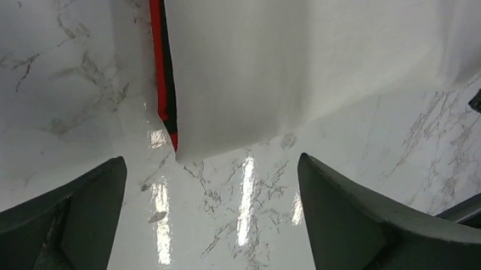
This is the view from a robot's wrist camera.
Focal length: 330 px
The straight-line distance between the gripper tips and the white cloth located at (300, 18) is 74 millimeters.
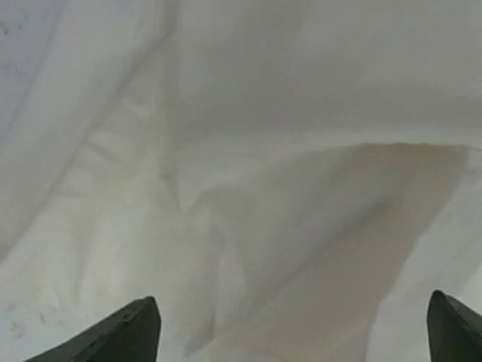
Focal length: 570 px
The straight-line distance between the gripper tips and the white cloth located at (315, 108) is 88 millimeters.
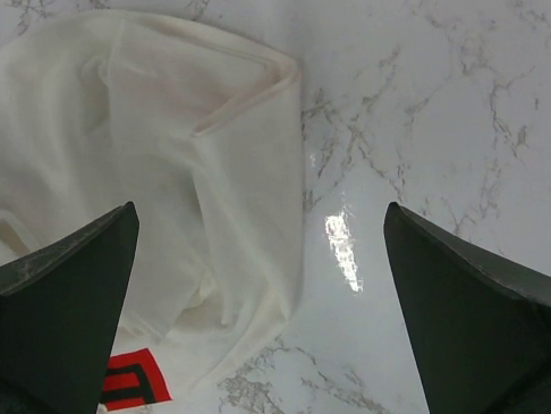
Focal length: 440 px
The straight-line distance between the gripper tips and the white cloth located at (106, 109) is 164 millimeters.
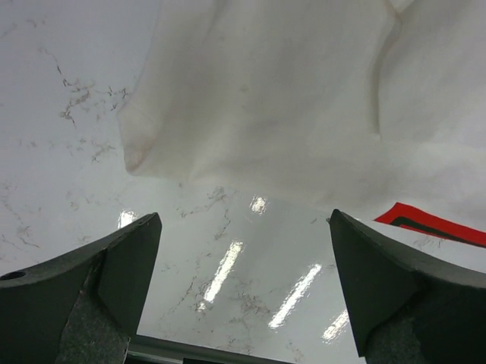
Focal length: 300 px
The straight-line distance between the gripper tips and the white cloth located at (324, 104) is 84 millimeters.
